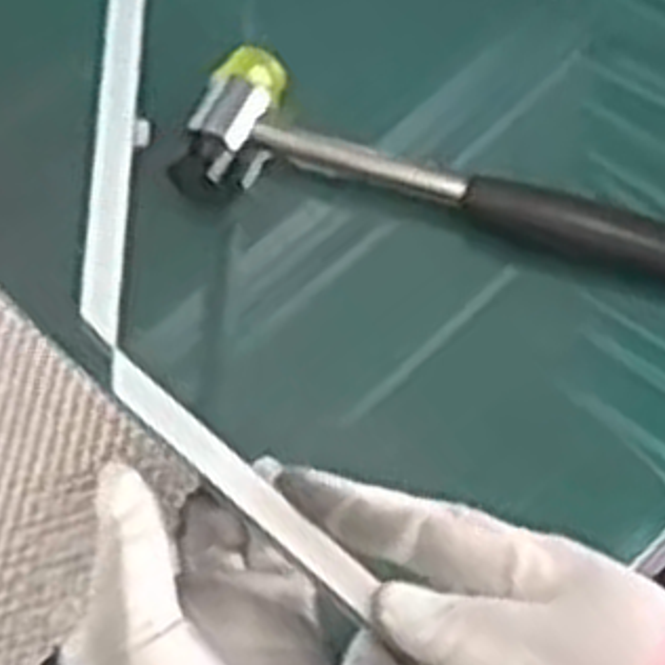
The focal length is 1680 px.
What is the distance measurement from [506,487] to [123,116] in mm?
255

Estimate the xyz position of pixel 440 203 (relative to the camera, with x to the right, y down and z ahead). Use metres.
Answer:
(0.040, -0.048, 0.617)

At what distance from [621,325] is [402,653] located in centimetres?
25.6

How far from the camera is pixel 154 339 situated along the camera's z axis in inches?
27.75

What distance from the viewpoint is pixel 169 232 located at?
2.314 feet

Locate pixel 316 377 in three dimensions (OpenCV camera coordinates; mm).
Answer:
(-6, 19, 716)

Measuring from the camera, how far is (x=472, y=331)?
715 mm

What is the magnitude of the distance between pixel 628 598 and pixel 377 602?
0.073 metres

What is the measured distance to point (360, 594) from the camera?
498 millimetres

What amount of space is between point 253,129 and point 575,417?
19.0cm

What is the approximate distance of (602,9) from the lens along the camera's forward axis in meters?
1.003

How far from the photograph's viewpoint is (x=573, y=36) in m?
1.019

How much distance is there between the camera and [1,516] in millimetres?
524

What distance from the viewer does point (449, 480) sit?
72.1 centimetres

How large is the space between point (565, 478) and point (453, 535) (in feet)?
0.778

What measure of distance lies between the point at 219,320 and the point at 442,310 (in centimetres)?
9.4

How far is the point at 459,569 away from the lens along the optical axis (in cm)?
49.0

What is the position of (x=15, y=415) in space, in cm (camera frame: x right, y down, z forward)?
(-9.8, 2.6, 53.0)
